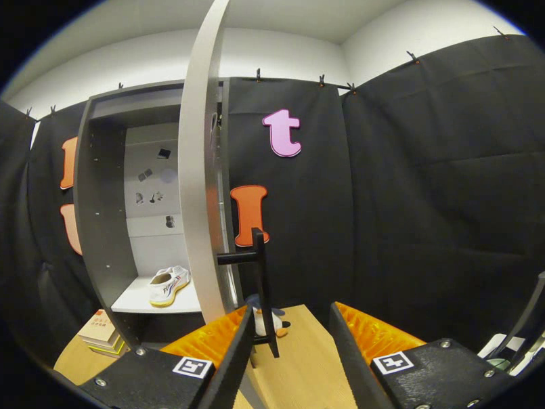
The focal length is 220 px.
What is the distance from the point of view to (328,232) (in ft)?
3.462

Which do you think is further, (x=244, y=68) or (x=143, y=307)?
(x=244, y=68)

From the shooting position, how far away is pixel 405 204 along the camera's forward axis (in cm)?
80.8

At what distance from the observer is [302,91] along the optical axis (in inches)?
42.27

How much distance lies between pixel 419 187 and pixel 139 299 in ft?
3.420

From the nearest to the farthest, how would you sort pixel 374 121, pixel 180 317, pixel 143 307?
pixel 143 307 → pixel 180 317 → pixel 374 121

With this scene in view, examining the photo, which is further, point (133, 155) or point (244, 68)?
point (244, 68)

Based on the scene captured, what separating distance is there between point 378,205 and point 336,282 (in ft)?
1.651

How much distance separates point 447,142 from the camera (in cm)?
58.6

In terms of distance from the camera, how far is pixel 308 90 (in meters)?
1.082

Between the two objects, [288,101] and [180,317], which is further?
[288,101]

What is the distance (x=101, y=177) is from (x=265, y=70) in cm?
118.2

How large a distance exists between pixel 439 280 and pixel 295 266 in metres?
0.657

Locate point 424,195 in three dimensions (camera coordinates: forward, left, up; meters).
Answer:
(0.711, -0.583, 0.048)

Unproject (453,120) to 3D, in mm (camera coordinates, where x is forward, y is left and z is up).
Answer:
(541, -637, 361)

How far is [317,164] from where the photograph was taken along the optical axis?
1.059m

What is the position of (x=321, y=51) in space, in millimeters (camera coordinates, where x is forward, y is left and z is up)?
(1272, -334, 1353)

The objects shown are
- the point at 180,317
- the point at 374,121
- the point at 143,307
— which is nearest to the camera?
the point at 143,307

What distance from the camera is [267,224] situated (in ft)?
3.301

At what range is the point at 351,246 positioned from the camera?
3.519 ft

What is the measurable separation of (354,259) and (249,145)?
0.840 meters

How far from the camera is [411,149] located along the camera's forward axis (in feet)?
2.482

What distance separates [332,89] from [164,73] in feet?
3.272
